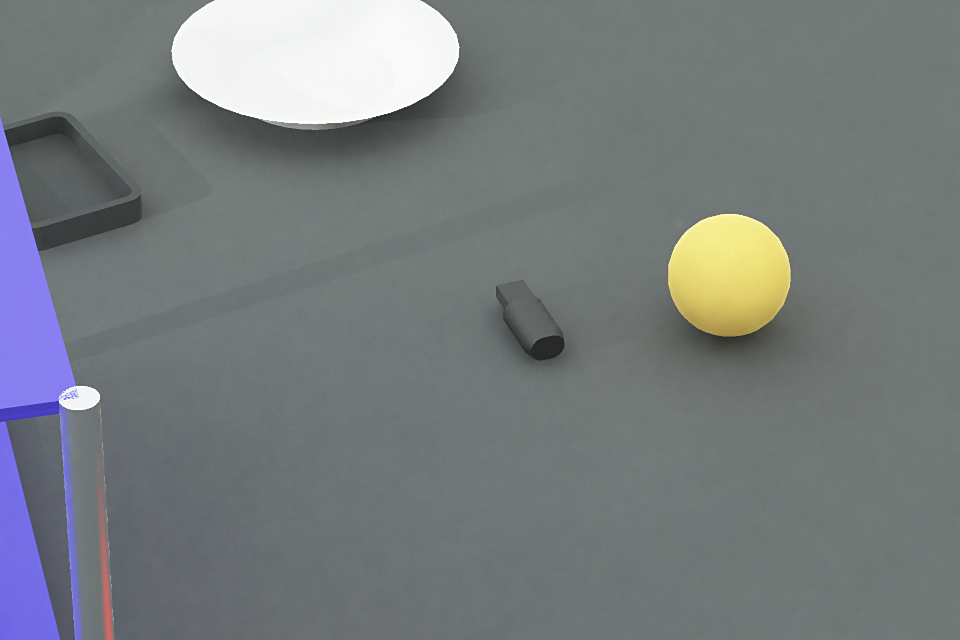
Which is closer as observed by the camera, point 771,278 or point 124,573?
point 124,573

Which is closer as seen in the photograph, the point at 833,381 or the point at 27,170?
the point at 833,381

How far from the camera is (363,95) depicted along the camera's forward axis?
5.821ft

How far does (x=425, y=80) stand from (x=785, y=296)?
10.12 inches

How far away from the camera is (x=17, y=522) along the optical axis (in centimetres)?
148.7

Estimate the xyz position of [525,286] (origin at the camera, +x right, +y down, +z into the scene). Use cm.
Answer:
(2.0, -1.5, 162.2)

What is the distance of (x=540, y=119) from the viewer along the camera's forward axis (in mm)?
1765

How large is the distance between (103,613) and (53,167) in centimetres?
48.4

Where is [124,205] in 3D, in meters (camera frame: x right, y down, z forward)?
(-0.165, -0.053, 1.676)

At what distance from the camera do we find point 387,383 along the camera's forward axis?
158.1 cm

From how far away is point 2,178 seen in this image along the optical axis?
52.79 inches

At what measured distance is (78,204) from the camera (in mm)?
1692

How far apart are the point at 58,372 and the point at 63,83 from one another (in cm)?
56.9

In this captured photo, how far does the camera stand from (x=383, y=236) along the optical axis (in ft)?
5.504

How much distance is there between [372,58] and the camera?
5.918ft

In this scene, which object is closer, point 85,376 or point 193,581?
point 193,581

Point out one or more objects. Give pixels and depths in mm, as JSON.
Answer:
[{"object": "ball", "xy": [729, 275], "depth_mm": 1577}, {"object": "tray", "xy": [69, 180], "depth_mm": 1709}]

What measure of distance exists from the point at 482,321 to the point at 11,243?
360 millimetres
